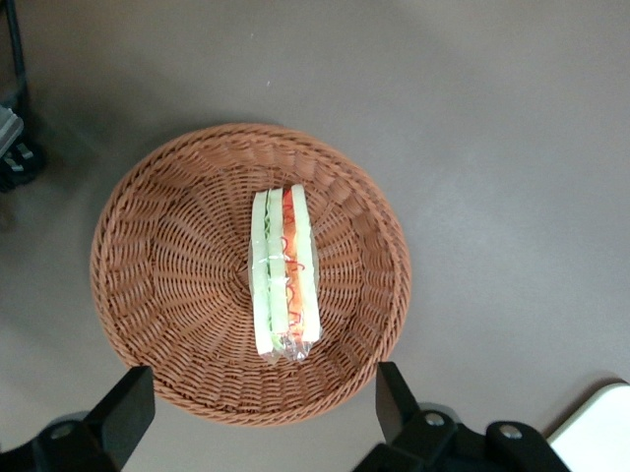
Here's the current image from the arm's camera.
the basket at (x=157, y=285) separation from fingertips: 26.1 centimeters
the sandwich at (x=283, y=275) lateral displacement: left by 1.6 centimeters
